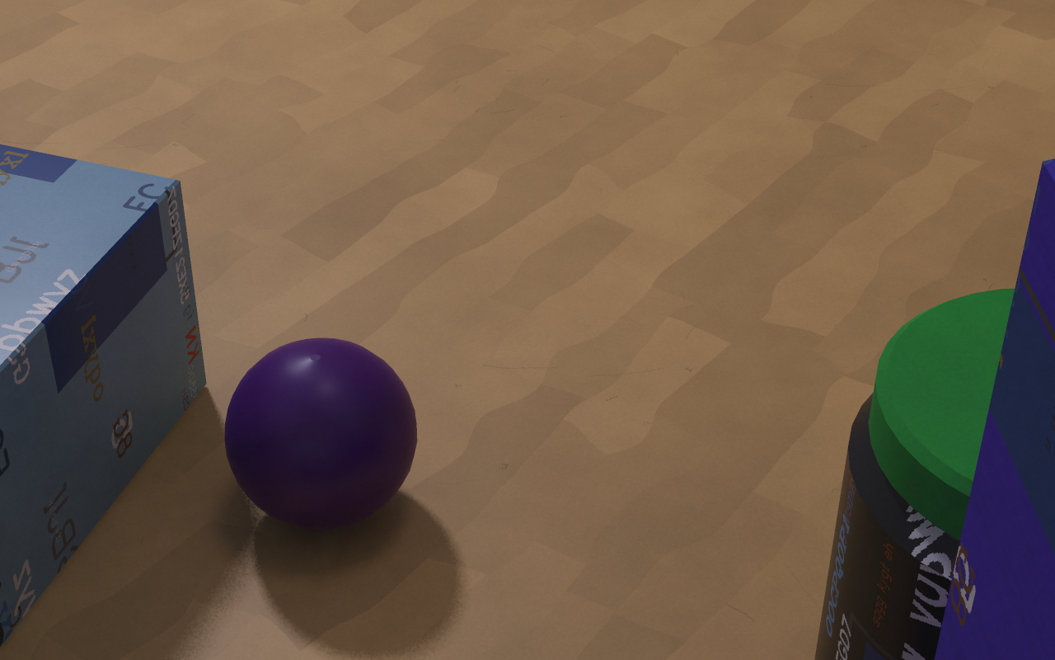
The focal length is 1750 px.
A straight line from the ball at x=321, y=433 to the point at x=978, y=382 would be 16.0 centimeters long.
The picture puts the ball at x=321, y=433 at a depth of 42.2 centimeters.
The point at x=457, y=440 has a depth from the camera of 48.2 centimeters.
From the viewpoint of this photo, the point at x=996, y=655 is 22.2 centimeters away.
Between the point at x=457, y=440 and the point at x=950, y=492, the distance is 18.7 centimeters.
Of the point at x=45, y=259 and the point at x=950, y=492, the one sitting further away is the point at x=45, y=259.
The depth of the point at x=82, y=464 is 43.9 centimeters.
